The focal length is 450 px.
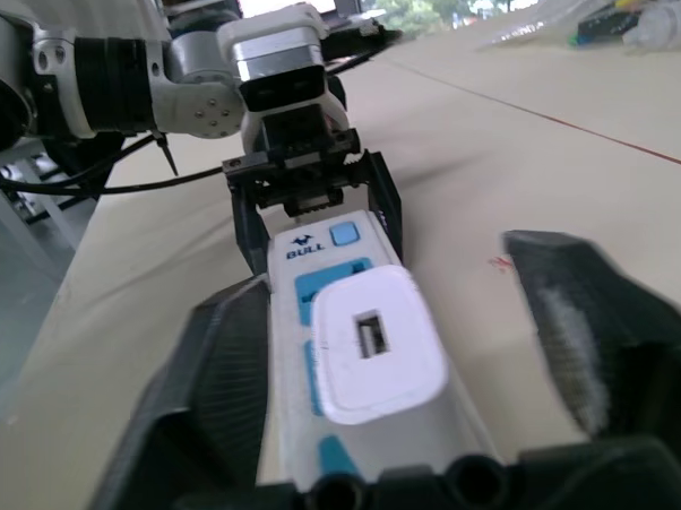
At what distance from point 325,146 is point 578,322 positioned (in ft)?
0.596

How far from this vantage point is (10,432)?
0.207 m

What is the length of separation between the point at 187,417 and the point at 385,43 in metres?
0.218

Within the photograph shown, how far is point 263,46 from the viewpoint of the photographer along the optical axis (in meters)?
0.198

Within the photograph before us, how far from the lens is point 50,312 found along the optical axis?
0.977 ft

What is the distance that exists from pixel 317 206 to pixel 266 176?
0.126 ft

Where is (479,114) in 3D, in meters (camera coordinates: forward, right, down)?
(0.406, 0.127, -0.128)

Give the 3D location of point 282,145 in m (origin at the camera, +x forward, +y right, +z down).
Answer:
(0.235, -0.031, -0.058)

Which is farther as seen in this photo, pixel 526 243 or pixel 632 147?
pixel 632 147

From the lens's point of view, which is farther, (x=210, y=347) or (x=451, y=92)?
(x=451, y=92)

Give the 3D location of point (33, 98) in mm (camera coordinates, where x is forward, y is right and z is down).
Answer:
(255, -177, -90)

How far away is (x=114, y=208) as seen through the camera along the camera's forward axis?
42.7 centimetres

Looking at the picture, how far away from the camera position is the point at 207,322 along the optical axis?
7.8 cm

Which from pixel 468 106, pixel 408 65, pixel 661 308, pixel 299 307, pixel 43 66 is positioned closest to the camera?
pixel 661 308

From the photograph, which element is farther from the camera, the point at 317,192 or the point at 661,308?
the point at 317,192

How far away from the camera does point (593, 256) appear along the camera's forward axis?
0.076 m

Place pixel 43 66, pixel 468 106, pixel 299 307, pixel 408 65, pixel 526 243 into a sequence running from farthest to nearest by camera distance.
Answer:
pixel 408 65, pixel 468 106, pixel 43 66, pixel 299 307, pixel 526 243

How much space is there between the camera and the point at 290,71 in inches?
7.77

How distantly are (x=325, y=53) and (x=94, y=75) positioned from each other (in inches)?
5.53

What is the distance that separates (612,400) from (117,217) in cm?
42.8

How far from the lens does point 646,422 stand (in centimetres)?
6.5

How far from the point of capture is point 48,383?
234 millimetres
